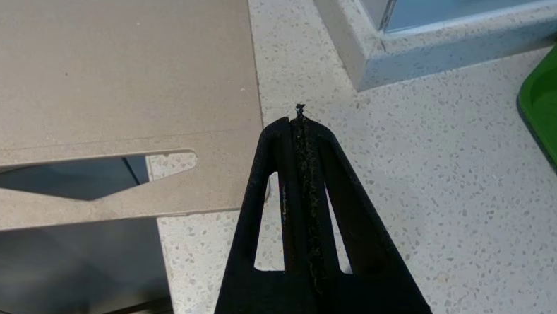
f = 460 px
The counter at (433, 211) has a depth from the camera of 0.311m.
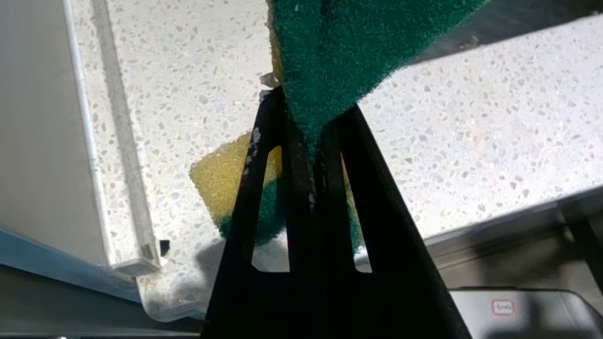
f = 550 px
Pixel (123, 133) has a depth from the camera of 0.295m.
